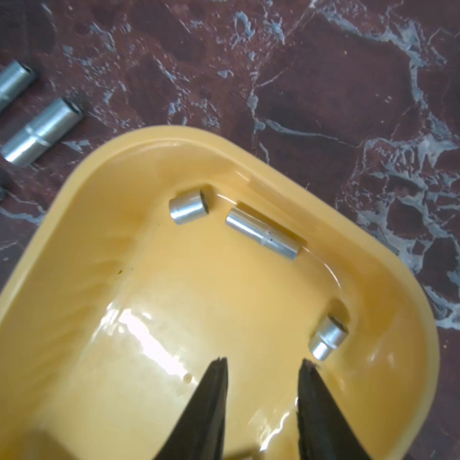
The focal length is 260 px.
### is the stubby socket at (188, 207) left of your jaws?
yes

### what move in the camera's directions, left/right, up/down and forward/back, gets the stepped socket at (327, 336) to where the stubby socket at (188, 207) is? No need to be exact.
left by 8 cm, up by 7 cm, forward by 0 cm

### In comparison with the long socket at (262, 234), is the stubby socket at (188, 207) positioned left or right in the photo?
left

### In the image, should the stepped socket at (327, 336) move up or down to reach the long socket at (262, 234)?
up

